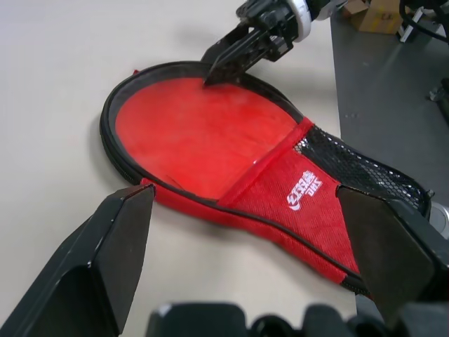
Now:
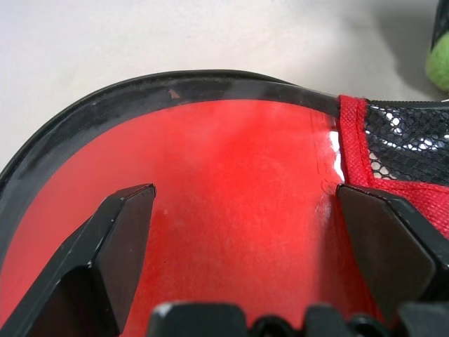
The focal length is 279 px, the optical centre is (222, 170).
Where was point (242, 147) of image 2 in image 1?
[163, 128]
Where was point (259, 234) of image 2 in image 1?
[157, 165]
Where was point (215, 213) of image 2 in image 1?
[139, 153]
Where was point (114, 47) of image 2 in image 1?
[109, 62]
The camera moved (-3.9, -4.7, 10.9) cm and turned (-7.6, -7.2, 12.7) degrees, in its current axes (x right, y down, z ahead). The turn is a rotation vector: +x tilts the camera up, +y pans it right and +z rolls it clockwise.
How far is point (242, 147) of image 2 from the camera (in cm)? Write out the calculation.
Same point in image 1: (163, 128)
Lens distortion: small
Without the rotation = (163, 128) rotated by (7.6, 7.2, -12.7) degrees = (186, 101)
Disparity in x = 186 - 242 = -56 px
Pixels from centre = 186 - 222 = -36 px
Depth = (focal length * move right - pixels from centre * move ahead) / disparity = (279 * (-3.9) - (-36) * 10.9) / (-56) = (-1088.1 - (-392.4)) / (-56) = -695.7 / (-56) = 12.4 cm
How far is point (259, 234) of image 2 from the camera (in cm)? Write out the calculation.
Same point in image 1: (157, 165)
Lens distortion: small
Without the rotation = (157, 165) rotated by (7.6, 7.2, -12.7) degrees = (189, 139)
Disparity in y = 139 - 234 = -95 px
Pixels from centre = 139 - 170 = -31 px
Depth = (focal length * move down - pixels from centre * move ahead) / disparity = (279 * (-4.7) - (-31) * 10.9) / (-95) = (-1311.3 - (-337.9)) / (-95) = -973.4 / (-95) = 10.2 cm
